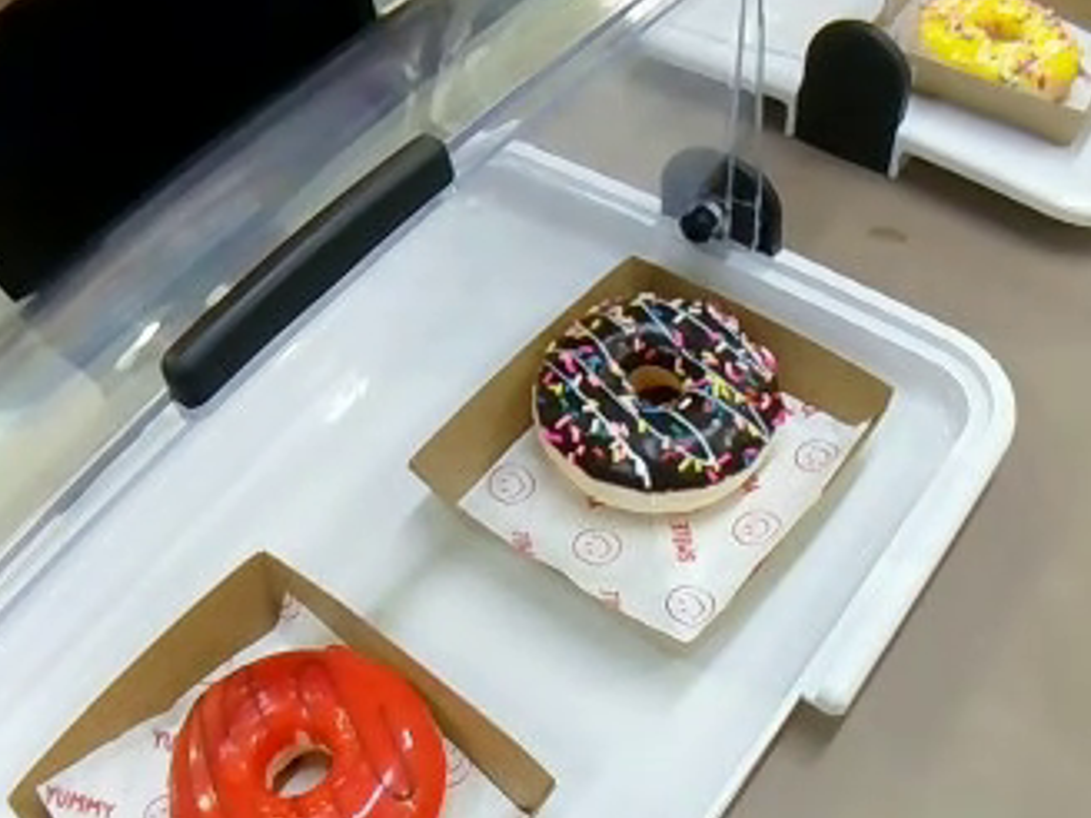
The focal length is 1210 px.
Pulling the yellow donut near column 999, row 38 toward the side edge of the photo it's closest to: right or left? Format: JSON
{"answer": "right"}

From the camera's view, the space between the yellow donut near column 999, row 38 and the sprinkled donut near column 660, row 407 lies on which side of the sprinkled donut near column 660, row 407, left or right? Format: JSON
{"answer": "right"}

Cropping slivers off the image's upper edge, which object is lost sooner, the sprinkled donut near column 660, row 407 or the yellow donut near column 999, row 38? Format: JSON
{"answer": "the yellow donut"}

